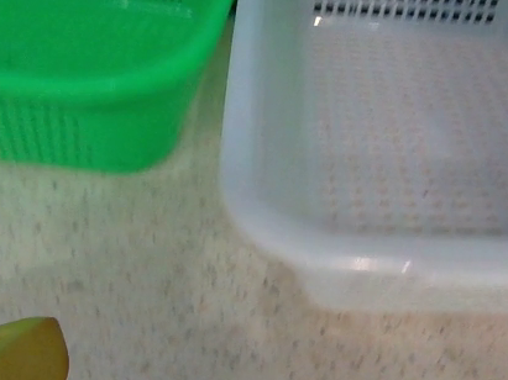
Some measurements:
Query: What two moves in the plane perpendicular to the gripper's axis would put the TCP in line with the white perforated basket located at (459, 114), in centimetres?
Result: right by 11.8 centimetres, down by 5.4 centimetres
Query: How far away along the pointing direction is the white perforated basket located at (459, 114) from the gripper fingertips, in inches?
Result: 10.7 inches
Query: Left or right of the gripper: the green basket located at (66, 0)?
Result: left
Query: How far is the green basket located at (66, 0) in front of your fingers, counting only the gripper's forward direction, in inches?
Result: 14.9 inches
